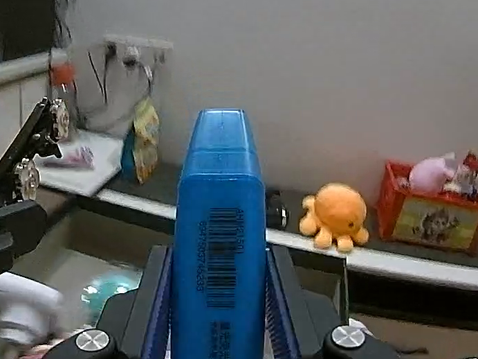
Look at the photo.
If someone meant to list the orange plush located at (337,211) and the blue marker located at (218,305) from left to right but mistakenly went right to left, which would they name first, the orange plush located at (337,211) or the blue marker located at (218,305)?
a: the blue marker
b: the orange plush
b
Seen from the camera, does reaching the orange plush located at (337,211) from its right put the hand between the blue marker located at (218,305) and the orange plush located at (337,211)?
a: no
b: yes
a
